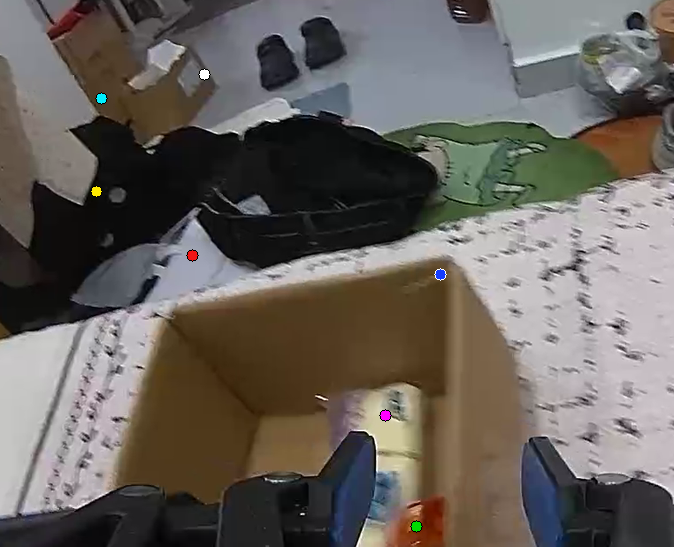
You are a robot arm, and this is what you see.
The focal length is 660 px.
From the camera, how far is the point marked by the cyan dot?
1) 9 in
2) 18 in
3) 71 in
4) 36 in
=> 3
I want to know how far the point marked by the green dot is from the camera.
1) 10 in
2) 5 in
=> 1
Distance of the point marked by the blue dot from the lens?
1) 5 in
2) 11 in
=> 2
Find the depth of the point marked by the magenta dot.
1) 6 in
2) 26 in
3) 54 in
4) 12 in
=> 4
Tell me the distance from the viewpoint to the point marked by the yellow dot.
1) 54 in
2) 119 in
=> 1
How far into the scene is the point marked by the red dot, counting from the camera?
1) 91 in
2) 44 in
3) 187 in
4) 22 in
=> 2
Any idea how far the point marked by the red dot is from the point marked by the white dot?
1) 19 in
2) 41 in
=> 2
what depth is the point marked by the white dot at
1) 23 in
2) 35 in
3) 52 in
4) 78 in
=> 4
